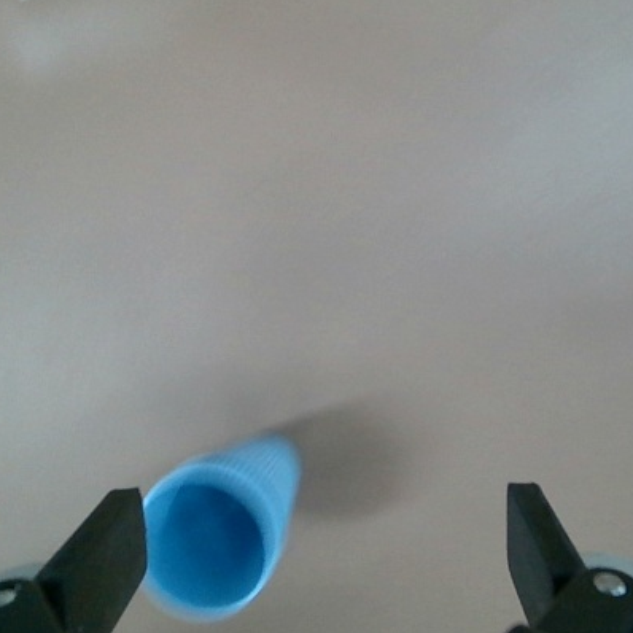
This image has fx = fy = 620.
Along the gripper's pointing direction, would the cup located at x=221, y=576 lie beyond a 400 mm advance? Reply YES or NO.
NO.
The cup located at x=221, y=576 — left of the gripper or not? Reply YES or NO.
YES.
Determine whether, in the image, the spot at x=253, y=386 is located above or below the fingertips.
Above.
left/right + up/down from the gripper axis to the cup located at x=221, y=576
Left 77 mm; down 151 mm.
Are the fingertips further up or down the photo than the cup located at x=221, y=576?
Up.
